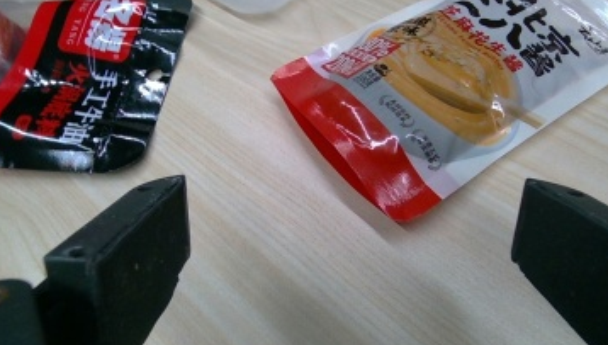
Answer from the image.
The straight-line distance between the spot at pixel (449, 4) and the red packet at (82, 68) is eighteen centimetres.
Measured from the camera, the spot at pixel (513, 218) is thirteen centimetres away.
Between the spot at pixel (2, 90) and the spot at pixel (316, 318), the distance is seventeen centimetres.
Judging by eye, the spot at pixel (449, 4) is eighteen centimetres from the camera.
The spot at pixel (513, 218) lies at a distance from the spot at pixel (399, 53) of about eight centimetres.
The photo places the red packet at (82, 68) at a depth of eighteen centimetres.
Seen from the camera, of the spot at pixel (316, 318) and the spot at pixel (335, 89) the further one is the spot at pixel (335, 89).
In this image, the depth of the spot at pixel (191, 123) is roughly seventeen centimetres.
